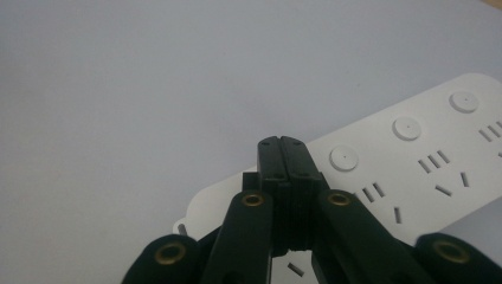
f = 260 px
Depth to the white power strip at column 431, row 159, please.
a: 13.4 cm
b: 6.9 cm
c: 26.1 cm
a
